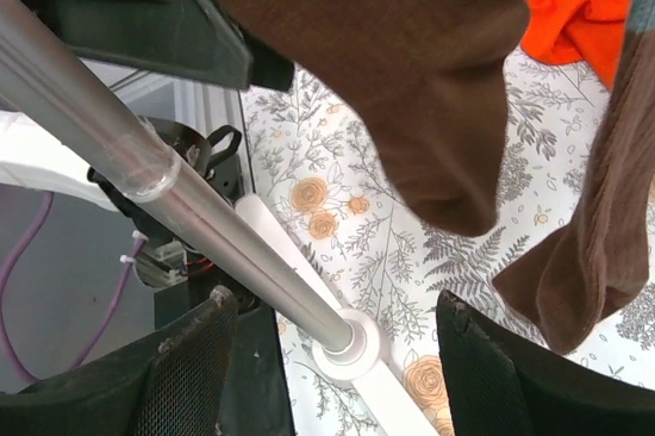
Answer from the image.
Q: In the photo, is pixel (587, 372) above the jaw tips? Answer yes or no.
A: no
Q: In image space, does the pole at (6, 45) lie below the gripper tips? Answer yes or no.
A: no
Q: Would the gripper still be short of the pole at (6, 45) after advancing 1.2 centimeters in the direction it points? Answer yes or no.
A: yes
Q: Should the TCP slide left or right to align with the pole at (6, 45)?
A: left
